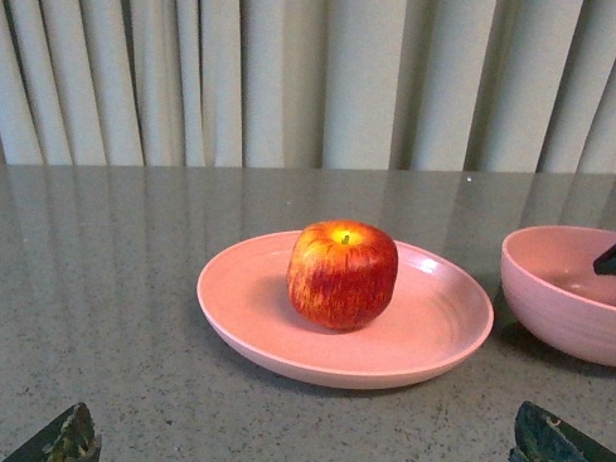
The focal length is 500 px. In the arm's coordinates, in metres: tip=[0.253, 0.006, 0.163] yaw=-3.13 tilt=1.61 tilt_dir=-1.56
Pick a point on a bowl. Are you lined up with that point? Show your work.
Bowl: at (593, 316)
Going straight down, the gripper lands: below the image
Error right in the image ≈ 0.181 m
Error up in the image ≈ 0.155 m
Image right, in the arm's axes = (cos(yaw), sin(yaw)) = (cos(-3.13), sin(-3.13)) = (-1.000, -0.012)
Image up, in the arm's axes = (-sin(yaw), cos(yaw)) = (0.012, -1.000)
Move = error right × image right + error up × image up = 0.181 × (-1.000, -0.012) + 0.155 × (0.012, -1.000) = (-0.179, -0.157) m
Target = tip + move = (0.253, 0.006) + (-0.179, -0.157) = (0.074, -0.151) m
Length of the move = √((-0.179)² + (-0.157)²) = 0.238 m
Lined up (within 0.02 m)? 0.238 ≥ 0.02, so no
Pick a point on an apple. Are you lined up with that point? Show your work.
Apple: at (344, 259)
Going straight down, the gripper lands: below the image
Error right in the image ≈ 0.049 m
Error up in the image ≈ 0.195 m
Image right, in the arm's axes = (cos(yaw), sin(yaw)) = (cos(-3.13), sin(-3.13)) = (-1.000, -0.012)
Image up, in the arm's axes = (-sin(yaw), cos(yaw)) = (0.012, -1.000)
Move = error right × image right + error up × image up = 0.049 × (-1.000, -0.012) + 0.195 × (0.012, -1.000) = (-0.047, -0.196) m
Target = tip + move = (0.253, 0.006) + (-0.047, -0.196) = (0.206, -0.190) m
Length of the move = √((-0.047)² + (-0.196)²) = 0.202 m
Lined up (within 0.02 m)? 0.202 ≥ 0.02, so no
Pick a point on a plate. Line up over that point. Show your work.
Plate: at (436, 321)
Going straight down, the gripper lands: below the image
Error right in the image ≈ 0.123 m
Error up in the image ≈ 0.217 m
Image right, in the arm's axes = (cos(yaw), sin(yaw)) = (cos(-3.13), sin(-3.13)) = (-1.000, -0.012)
Image up, in the arm's axes = (-sin(yaw), cos(yaw)) = (0.012, -1.000)
Move = error right × image right + error up × image up = 0.123 × (-1.000, -0.012) + 0.217 × (0.012, -1.000) = (-0.120, -0.218) m
Target = tip + move = (0.253, 0.006) + (-0.120, -0.218) = (0.133, -0.212) m
Length of the move = √((-0.120)² + (-0.218)²) = 0.249 m
Lined up before moving (within 0.02 m)? 0.249 ≥ 0.02, so no
